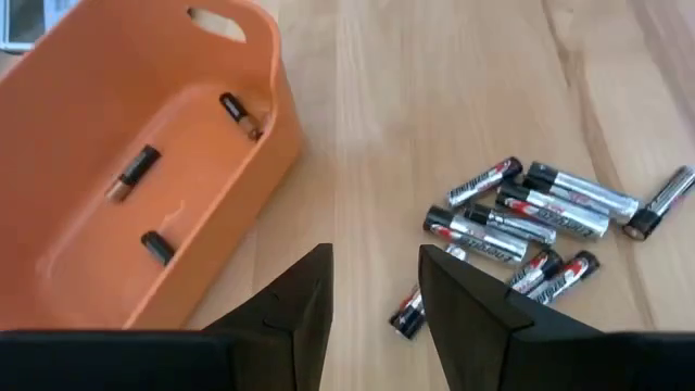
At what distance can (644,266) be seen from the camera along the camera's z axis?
0.545 ft

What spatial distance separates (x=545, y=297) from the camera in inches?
6.38

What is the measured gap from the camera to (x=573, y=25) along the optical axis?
0.740 feet

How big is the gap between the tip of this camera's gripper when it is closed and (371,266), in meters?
0.086

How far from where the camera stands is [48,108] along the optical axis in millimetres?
207

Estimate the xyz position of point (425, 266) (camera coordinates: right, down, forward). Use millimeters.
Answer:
(22, 20, 105)

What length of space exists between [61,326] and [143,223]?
0.074m

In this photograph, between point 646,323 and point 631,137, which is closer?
point 646,323

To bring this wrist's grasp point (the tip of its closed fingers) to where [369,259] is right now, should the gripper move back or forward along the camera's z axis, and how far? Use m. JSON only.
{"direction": "forward", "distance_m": 0.086}

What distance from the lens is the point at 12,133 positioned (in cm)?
19.8

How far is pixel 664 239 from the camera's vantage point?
0.169m

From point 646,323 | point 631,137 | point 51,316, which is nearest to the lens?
point 646,323

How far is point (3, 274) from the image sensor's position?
0.682 ft

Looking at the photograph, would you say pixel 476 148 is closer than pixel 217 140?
Yes

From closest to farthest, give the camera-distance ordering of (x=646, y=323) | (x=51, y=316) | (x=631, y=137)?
(x=646, y=323)
(x=631, y=137)
(x=51, y=316)

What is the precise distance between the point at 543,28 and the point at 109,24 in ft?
0.907

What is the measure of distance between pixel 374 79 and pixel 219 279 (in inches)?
6.46

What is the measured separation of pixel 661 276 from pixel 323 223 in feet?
0.558

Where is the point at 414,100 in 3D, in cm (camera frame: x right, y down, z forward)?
(4.1, -6.5, 22.9)

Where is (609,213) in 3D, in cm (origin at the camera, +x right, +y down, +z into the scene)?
(12.7, 0.7, 17.1)

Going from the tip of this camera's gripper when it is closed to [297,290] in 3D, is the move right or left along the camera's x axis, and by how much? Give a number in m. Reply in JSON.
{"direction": "left", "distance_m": 0.021}

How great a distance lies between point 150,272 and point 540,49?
0.935 ft

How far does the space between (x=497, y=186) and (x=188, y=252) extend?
0.162 m

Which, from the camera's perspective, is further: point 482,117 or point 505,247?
point 482,117

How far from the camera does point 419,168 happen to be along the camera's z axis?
8.26 inches

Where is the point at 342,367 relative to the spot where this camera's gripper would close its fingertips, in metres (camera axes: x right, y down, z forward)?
(-0.014, 0.066, 0.068)

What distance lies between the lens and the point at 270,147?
0.182 meters
